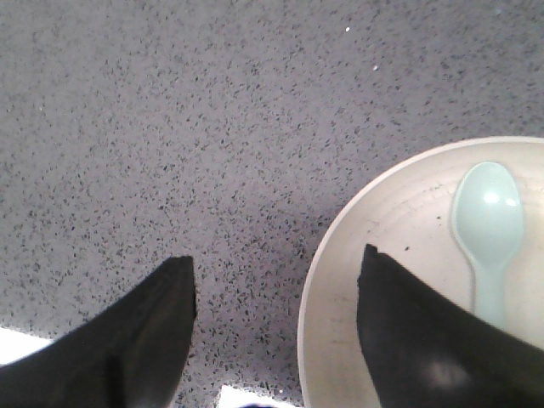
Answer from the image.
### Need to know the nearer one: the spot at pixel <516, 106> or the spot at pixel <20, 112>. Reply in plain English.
That would be the spot at pixel <516, 106>.

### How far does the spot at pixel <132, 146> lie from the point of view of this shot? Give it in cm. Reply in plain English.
Roughly 29.1 centimeters from the viewpoint.

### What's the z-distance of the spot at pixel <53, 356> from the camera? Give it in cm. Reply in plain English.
About 6.8 centimeters.

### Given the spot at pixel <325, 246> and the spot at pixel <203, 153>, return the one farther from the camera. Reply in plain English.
My answer is the spot at pixel <203, 153>.

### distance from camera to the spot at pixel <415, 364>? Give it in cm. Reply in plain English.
8.4 centimeters or so.

